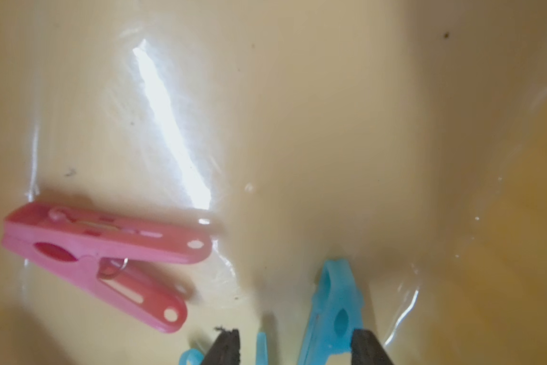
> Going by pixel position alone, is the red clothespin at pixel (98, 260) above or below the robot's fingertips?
above
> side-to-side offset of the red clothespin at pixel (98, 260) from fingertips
left 6 cm
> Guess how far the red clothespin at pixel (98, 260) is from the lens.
10 cm
